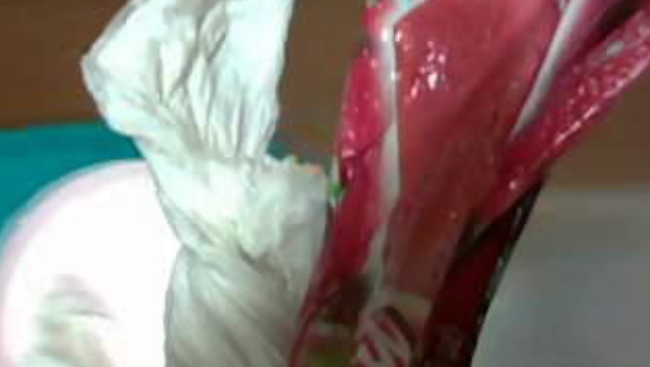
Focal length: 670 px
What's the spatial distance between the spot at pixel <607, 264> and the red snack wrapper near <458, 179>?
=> 0.343 metres
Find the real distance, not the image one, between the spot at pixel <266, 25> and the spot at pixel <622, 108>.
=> 0.366 metres
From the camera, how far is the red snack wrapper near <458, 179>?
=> 0.082 metres
